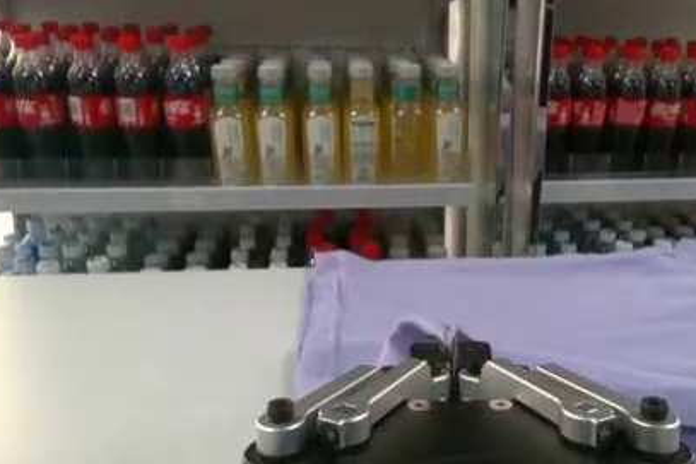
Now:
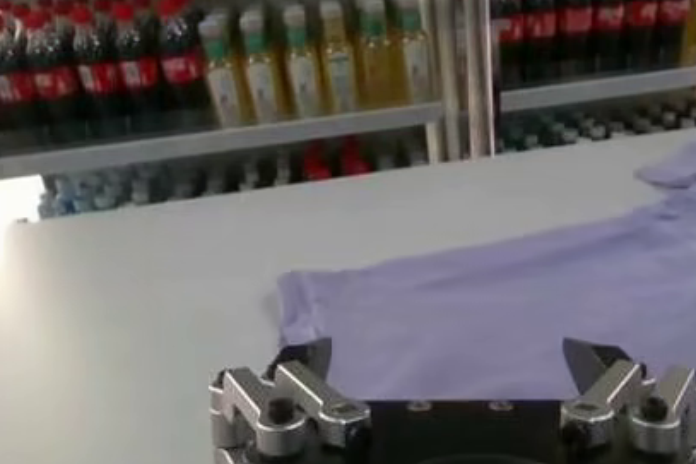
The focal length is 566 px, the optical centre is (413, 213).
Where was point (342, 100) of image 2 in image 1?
[361, 168]
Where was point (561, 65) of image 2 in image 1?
[607, 159]
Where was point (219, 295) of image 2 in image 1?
[159, 454]
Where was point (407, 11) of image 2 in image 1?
[445, 80]
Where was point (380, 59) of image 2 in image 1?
[409, 128]
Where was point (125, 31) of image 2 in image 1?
[129, 64]
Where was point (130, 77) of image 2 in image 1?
[126, 115]
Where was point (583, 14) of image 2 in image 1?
[636, 106]
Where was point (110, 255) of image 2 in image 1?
[16, 353]
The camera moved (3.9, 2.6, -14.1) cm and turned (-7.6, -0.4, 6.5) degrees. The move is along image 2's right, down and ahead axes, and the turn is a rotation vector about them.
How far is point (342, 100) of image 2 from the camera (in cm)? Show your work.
Match in image 1: (361, 168)
Lens distortion: small
Without the rotation = (361, 168) rotated by (7.6, 0.4, -6.5) degrees = (355, 98)
Disparity in x = 355 − 342 = 13 px
Pixels from centre = 355 − 413 = -58 px
Depth = (focal length × move right − pixels from centre × move ahead) / disparity = (566 × 3.9 − (-58) × (-14.1)) / 13 = (2207.4 − 817.8) / 13 = 1389.6 / 13 = 106.9 cm
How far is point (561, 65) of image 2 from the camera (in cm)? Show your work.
Match in image 1: (607, 159)
Lens distortion: small
Without the rotation = (607, 159) rotated by (7.6, 0.4, -6.5) degrees = (604, 59)
Disparity in x = 604 − 561 = 43 px
Pixels from centre = 604 − 413 = 191 px
Depth = (focal length × move right − pixels from centre × move ahead) / disparity = (566 × 3.9 − 191 × (-14.1)) / 43 = (2207.4 − (-2693.1)) / 43 = 4900.5 / 43 = 114.0 cm
